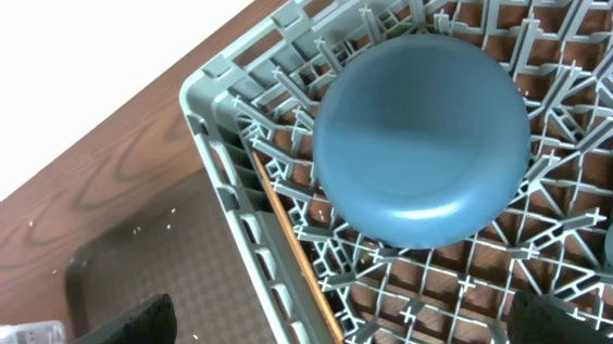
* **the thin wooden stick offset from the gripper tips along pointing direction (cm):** 24.3
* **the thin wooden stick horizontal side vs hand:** left
